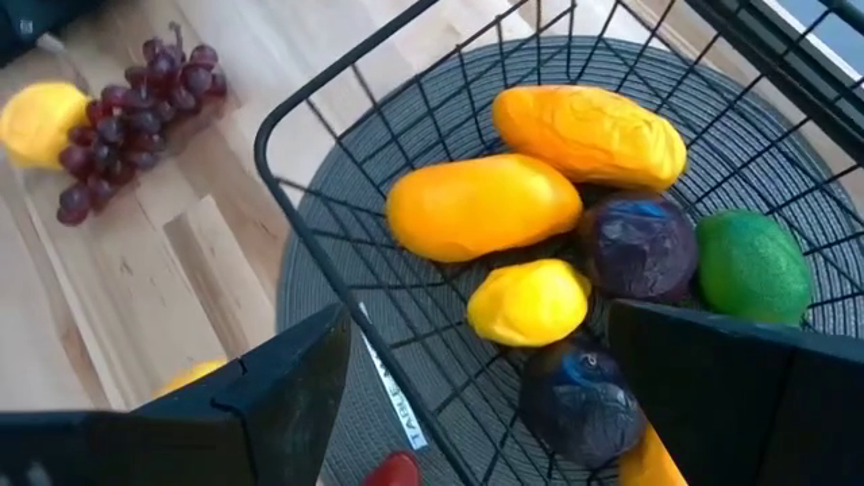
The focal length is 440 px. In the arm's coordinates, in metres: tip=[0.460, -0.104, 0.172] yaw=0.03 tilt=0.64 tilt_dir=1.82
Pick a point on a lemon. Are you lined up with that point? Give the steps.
Lemon: pixel (46, 108)
Going straight down, the gripper lands at: (499, 341)
Offset right in the image ≈ -0.317 m
Offset up in the image ≈ 0.164 m
Image right, in the arm's axes = (cos(yaw), sin(yaw)) = (cos(0.03), sin(0.03)) = (1.000, 0.030)
Image up, in the arm's axes = (-sin(yaw), cos(yaw)) = (-0.030, 1.000)
Move = offset right * image right + offset up * image up = -0.317 * (1.000, 0.030) + 0.164 * (-0.030, 1.000) = (-0.322, 0.154) m
Target = tip + move = (0.460, -0.104) + (-0.322, 0.154) = (0.138, 0.050) m
Distance to move = sqrt((-0.322)^2 + 0.154^2) = 0.357 m
Lined up (within 0.02 m)? 0.357 >= 0.02, so no
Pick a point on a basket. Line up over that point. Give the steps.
Basket: pixel (436, 107)
Going straight down, the gripper lands at: (499, 341)
Offset right in the image ≈ -0.039 m
Offset up in the image ≈ 0.160 m
Image right, in the arm's axes = (cos(yaw), sin(yaw)) = (cos(0.03), sin(0.03)) = (1.000, 0.030)
Image up, in the arm's axes = (-sin(yaw), cos(yaw)) = (-0.030, 1.000)
Move = offset right * image right + offset up * image up = -0.039 * (1.000, 0.030) + 0.160 * (-0.030, 1.000) = (-0.044, 0.159) m
Target = tip + move = (0.460, -0.104) + (-0.044, 0.159) = (0.416, 0.055) m
Distance to move = sqrt((-0.044)^2 + 0.159^2) = 0.165 m
Lined up already (within 0.02 m)? 0.165 >= 0.02, so no
